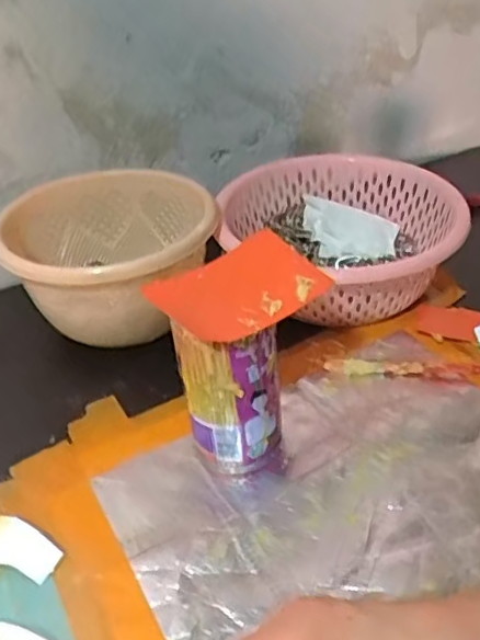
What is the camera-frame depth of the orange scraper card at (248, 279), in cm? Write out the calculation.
Edges: (142, 292), (332, 280)
Actual span across the line of sight: about 12.0 cm
Span in pixels = sqrt((332 - 142)^2 + (292 - 280)^2) = 190 px
Focal length: about 640 px
Depth = focal length * actual span / span in pixels = 640 * 12.0 / 190 = 40.4 cm
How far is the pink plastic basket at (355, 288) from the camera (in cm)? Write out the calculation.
Edges: (217, 234), (468, 234)
Actual span across the line of sight: about 23.8 cm
Span in pixels = 468 - 217 = 251 px
Depth = focal length * actual span / span in pixels = 640 * 23.8 / 251 = 60.7 cm
